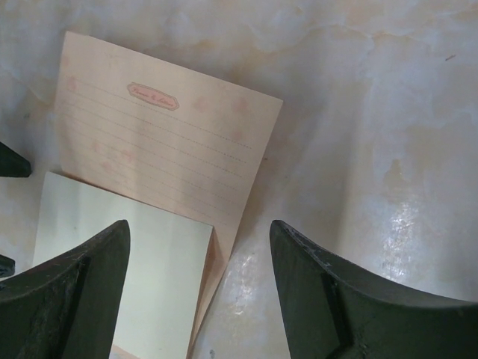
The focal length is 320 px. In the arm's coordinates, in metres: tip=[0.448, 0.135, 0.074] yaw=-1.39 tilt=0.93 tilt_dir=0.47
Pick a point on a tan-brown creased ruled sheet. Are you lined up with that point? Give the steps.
Tan-brown creased ruled sheet: pixel (165, 129)
Going straight down, the gripper lands at: (232, 216)
Offset right in the image: about -0.043 m
Offset up in the image: about 0.055 m
Image right, in the arm's axes = (cos(yaw), sin(yaw)) = (cos(-1.39), sin(-1.39)) = (0.180, -0.984)
Image up, in the arm's axes = (-sin(yaw), cos(yaw)) = (0.984, 0.180)
Move = offset right * image right + offset up * image up = -0.043 * (0.180, -0.984) + 0.055 * (0.984, 0.180) = (0.046, 0.052) m
Target = tip + move = (0.448, 0.135) + (0.046, 0.052) = (0.494, 0.187) m
Distance to move = sqrt(0.046^2 + 0.052^2) = 0.069 m
Lined up (within 0.02 m)? 0.069 >= 0.02, so no
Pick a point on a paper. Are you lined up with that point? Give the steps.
Paper: pixel (81, 209)
Going straight down, the gripper lands at: (232, 216)
Offset right in the image: about -0.115 m
Offset up in the image: about 0.000 m
Image right, in the arm's axes = (cos(yaw), sin(yaw)) = (cos(-1.39), sin(-1.39)) = (0.180, -0.984)
Image up, in the arm's axes = (-sin(yaw), cos(yaw)) = (0.984, 0.180)
Move = offset right * image right + offset up * image up = -0.115 * (0.180, -0.984) + 0.000 * (0.984, 0.180) = (-0.021, 0.113) m
Target = tip + move = (0.448, 0.135) + (-0.021, 0.113) = (0.427, 0.248) m
Distance to move = sqrt((-0.021)^2 + 0.113^2) = 0.115 m
Lined up (within 0.02 m)? 0.115 >= 0.02, so no
